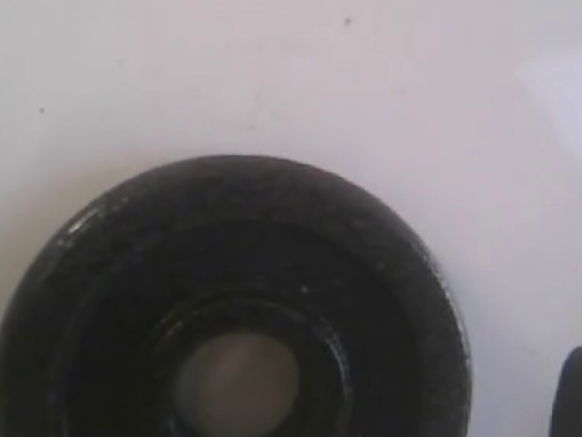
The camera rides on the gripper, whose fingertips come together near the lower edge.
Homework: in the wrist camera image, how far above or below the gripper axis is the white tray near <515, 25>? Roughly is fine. Up by 5 cm.
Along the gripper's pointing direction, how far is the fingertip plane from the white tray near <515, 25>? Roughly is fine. 6 cm.
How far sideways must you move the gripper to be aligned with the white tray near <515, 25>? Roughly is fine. Right by 5 cm.
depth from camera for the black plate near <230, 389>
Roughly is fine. 15 cm.
